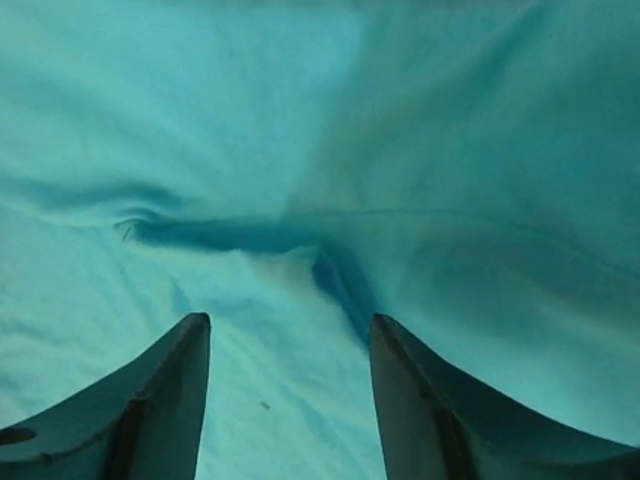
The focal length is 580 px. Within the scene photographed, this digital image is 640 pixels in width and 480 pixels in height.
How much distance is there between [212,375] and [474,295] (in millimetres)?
122

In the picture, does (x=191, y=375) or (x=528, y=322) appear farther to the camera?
(x=528, y=322)

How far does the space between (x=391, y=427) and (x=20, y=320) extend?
0.264m

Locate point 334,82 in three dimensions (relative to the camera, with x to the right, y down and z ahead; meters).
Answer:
(0.004, -0.041, 0.153)

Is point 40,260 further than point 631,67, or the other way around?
point 40,260

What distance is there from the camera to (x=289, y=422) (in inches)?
8.52

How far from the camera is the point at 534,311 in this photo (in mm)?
147

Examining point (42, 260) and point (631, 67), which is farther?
point (42, 260)

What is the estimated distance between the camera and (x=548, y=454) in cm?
6.2

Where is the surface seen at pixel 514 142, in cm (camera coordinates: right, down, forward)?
(4.4, -2.2, 13.4)

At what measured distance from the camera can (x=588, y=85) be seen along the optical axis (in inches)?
4.74

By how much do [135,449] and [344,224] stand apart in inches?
3.84

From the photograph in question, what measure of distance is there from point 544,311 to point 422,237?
0.035 meters

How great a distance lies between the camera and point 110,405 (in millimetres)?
85

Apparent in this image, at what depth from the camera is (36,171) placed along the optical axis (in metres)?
0.241

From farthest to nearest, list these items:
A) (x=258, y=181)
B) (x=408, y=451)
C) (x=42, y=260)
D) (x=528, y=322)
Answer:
(x=42, y=260)
(x=258, y=181)
(x=528, y=322)
(x=408, y=451)

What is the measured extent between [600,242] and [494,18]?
0.179 ft

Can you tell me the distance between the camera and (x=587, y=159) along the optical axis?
12.7 centimetres

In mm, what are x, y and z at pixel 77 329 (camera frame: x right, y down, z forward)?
(-119, 44, 279)

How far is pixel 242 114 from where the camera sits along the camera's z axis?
0.172 m

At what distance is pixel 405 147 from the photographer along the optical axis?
14.8 centimetres

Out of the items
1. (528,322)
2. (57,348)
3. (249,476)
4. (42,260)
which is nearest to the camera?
(528,322)

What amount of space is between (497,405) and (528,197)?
0.065 m
